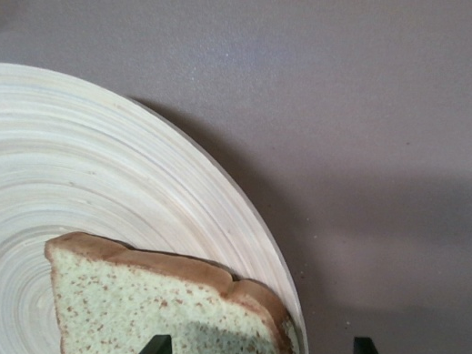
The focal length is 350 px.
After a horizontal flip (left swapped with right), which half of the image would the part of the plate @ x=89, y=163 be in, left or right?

right

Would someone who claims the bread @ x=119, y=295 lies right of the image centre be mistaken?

yes

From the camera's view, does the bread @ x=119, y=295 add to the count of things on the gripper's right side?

no

